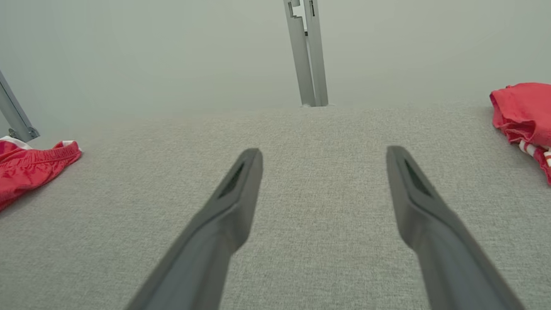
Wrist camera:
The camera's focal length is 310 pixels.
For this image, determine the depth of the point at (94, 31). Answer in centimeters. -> 90.5 centimeters
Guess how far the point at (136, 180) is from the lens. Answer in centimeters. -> 39.3 centimeters
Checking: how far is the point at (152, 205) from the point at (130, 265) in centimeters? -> 7.3 centimeters
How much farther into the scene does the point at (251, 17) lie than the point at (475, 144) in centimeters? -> 44.3 centimeters
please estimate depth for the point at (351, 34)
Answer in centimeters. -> 70.5 centimeters
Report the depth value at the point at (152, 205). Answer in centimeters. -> 34.3 centimeters
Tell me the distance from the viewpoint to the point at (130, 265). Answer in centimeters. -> 28.4 centimeters
